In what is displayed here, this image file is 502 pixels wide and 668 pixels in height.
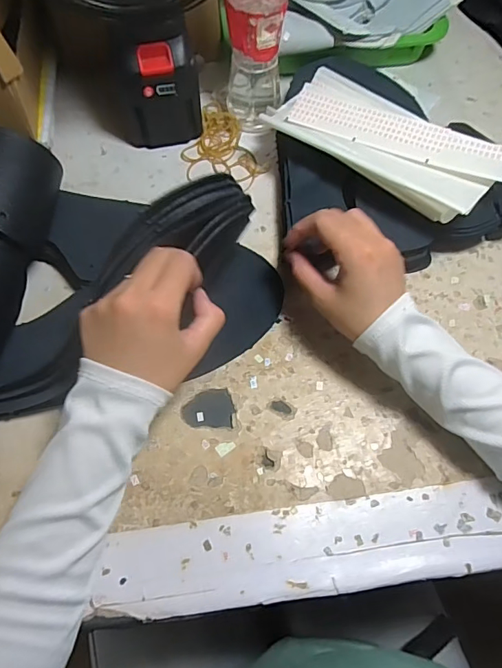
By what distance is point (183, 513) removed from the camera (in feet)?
1.126

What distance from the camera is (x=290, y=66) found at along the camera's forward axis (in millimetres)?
517

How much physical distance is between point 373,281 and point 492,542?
0.693 feet

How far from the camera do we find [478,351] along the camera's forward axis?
0.402m

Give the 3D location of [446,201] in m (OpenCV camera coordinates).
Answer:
(0.166, -0.113, 0.394)

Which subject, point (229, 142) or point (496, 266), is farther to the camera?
point (229, 142)

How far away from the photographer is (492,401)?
323 mm

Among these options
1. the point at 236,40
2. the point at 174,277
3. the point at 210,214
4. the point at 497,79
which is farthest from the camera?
the point at 497,79

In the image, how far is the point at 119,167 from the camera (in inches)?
19.46

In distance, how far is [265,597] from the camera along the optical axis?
31.6cm

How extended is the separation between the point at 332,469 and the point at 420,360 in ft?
0.354

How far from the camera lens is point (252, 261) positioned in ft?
1.439

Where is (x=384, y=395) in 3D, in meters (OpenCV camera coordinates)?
(0.112, 0.052, 0.387)

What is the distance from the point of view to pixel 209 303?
1.093 feet

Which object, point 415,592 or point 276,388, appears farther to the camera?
point 415,592

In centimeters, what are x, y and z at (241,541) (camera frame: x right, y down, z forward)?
(-0.7, 15.1, 33.3)

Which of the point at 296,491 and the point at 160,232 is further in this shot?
the point at 296,491

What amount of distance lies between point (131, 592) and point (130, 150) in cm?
42.5

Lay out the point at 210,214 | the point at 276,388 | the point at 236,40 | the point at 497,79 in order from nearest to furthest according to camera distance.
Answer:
the point at 210,214 → the point at 276,388 → the point at 236,40 → the point at 497,79

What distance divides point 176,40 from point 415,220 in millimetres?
271

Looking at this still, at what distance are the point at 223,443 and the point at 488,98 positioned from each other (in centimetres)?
50.0

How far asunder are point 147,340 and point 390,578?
0.240 meters

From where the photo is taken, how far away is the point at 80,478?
0.937 ft
